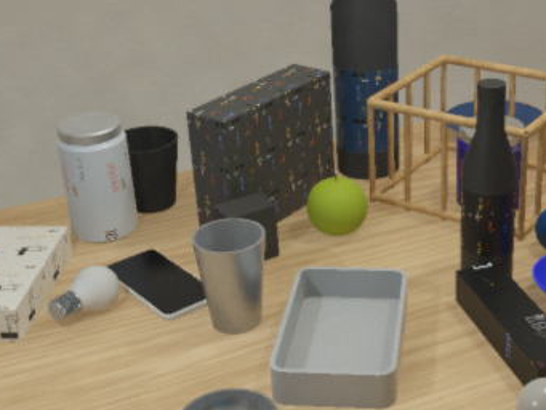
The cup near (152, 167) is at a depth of 1.34 metres.
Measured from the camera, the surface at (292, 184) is 1.33 metres away.
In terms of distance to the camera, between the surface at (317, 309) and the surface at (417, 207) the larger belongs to the surface at (417, 207).
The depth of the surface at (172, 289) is 1.18 metres.
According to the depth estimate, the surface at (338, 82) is 1.38 metres from the camera.
